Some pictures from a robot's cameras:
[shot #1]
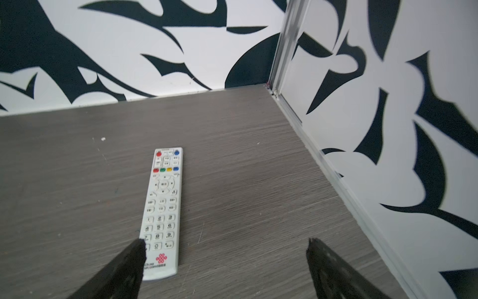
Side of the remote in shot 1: left.
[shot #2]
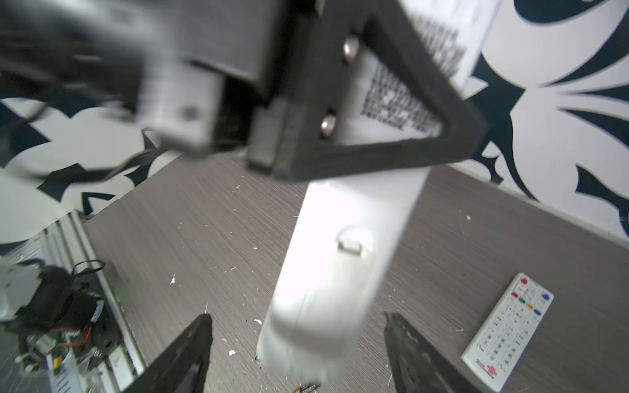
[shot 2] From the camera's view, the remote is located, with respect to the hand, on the right.
